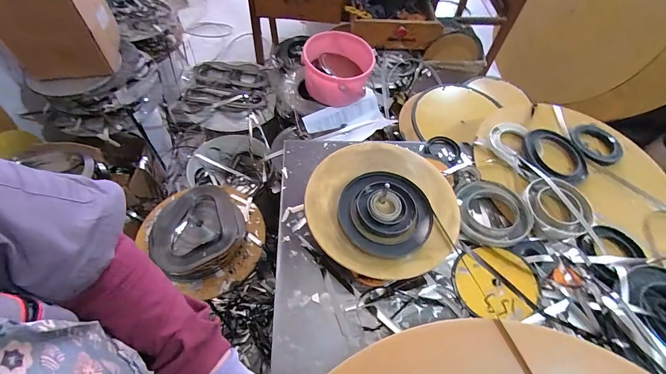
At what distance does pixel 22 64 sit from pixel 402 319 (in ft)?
4.464

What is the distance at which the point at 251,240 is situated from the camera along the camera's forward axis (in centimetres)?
93.6

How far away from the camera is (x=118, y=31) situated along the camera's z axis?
1172 millimetres

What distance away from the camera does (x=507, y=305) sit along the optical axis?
57.0 centimetres

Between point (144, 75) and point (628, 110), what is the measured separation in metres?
2.129

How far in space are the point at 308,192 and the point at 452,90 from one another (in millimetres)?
637

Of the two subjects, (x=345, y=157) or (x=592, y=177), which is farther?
(x=592, y=177)

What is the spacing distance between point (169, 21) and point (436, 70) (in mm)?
1072

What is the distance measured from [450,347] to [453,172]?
37.4cm

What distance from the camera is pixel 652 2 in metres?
1.515

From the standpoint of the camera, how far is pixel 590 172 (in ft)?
2.551

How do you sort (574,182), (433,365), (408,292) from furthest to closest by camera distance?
(574,182)
(408,292)
(433,365)

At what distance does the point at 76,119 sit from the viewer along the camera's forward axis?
113.8cm

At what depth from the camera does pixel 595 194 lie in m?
0.716

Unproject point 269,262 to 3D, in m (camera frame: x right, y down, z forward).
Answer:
(-0.247, 0.293, 1.266)

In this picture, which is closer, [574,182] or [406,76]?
[574,182]

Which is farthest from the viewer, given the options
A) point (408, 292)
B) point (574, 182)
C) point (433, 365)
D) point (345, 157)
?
point (574, 182)

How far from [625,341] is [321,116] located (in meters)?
0.858

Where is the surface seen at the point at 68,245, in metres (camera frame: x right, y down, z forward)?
(-0.213, 0.047, 0.264)

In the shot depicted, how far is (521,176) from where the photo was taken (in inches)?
28.79

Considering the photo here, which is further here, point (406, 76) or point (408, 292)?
point (406, 76)

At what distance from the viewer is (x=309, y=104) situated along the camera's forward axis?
1.030m

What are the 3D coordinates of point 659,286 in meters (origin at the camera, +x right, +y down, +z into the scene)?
(0.592, 0.181, 0.594)
